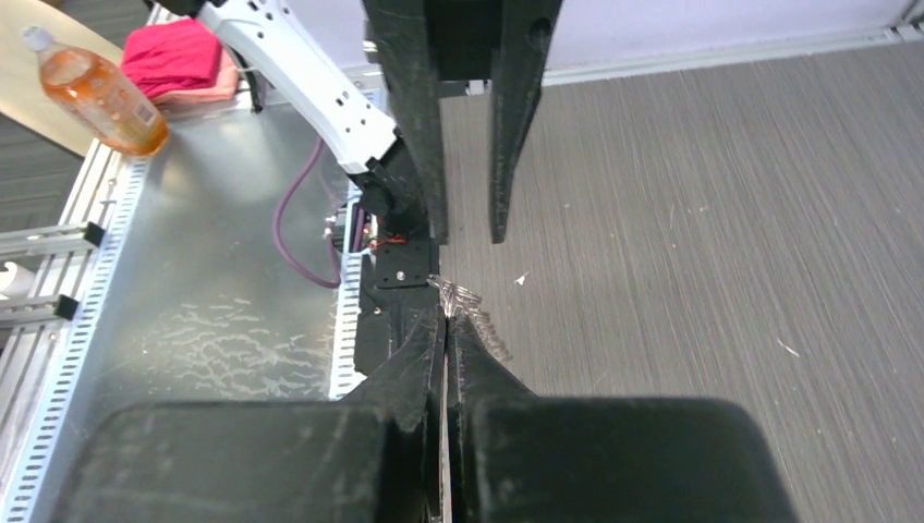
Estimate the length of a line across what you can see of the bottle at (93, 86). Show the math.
Actual size: about 9.0 cm
Endpoints: (71, 113), (113, 64)
Apparent size = sqrt((113 - 71)^2 + (113 - 64)^2) = 65 px
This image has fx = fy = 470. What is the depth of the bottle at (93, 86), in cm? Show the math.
Distance from the camera = focal length * actual size / apparent size = 470 * 9.0 / 65 = 65.1 cm
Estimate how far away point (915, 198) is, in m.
0.553
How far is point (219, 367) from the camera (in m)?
0.569
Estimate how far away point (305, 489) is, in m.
0.031
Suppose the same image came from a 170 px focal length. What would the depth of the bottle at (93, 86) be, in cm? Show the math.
Distance from the camera = focal length * actual size / apparent size = 170 * 9.0 / 65 = 23.5 cm
